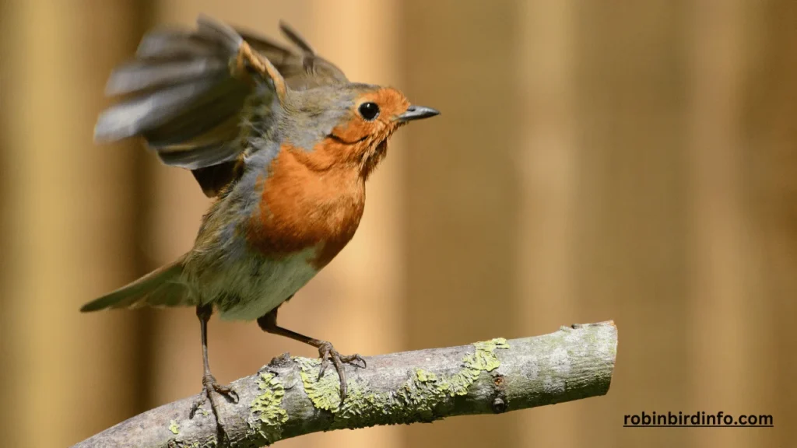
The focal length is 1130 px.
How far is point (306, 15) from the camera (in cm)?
40.3
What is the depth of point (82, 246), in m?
0.416
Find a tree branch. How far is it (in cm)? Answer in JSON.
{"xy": [386, 393], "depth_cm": 33.3}
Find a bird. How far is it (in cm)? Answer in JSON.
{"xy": [253, 170], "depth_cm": 37.5}
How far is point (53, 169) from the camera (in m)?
0.420
